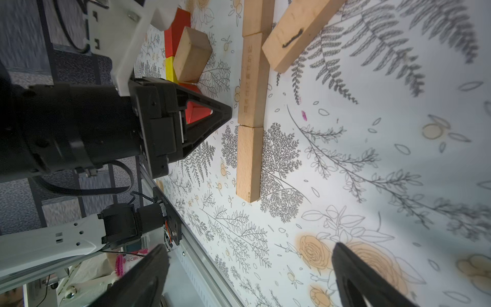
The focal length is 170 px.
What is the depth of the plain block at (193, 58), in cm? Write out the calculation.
True size ≈ 4.4 cm
Edge pixels: (175, 52), (206, 63)
Apparent size = √((206 - 175)² + (63 - 52)²) = 33 px
Distance from the camera = focal length · true size / apparent size = 170 · 4.4 / 33 = 22.7 cm
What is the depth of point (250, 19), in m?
0.15
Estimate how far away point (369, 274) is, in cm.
7.3
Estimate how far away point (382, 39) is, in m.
0.10
